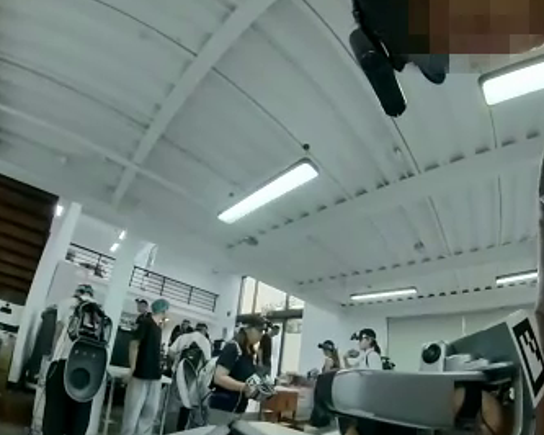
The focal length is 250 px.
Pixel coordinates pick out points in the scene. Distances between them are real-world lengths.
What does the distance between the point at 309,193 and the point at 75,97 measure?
7.764 ft

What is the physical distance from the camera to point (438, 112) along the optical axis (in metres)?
1.739

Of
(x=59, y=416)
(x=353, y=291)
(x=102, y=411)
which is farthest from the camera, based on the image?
(x=353, y=291)

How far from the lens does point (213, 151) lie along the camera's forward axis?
7.594ft

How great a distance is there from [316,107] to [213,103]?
0.761 meters

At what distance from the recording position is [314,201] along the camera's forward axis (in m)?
2.814

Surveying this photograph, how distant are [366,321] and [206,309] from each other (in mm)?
3917

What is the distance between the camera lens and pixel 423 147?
2032mm

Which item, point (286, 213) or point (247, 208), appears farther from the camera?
point (286, 213)

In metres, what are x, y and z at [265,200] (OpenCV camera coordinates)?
(-0.058, -0.158, 2.310)

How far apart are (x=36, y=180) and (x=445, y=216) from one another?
4.686 metres

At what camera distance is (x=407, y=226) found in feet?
9.812

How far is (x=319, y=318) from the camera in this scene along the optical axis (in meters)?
5.975

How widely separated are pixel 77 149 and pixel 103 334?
6.417 ft

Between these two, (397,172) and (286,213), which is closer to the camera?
(397,172)

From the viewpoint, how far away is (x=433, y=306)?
4795 millimetres

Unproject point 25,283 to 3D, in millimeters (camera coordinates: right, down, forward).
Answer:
(-4056, 789, 2802)

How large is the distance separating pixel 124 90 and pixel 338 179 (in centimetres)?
200.6

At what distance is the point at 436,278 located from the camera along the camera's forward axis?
4.103 m

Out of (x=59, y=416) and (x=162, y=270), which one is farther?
(x=162, y=270)

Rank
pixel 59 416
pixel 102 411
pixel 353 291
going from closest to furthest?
pixel 59 416
pixel 102 411
pixel 353 291

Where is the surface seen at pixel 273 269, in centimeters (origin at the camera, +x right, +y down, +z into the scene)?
(4.1, 94.4, 453.3)

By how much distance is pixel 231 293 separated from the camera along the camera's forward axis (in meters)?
5.529
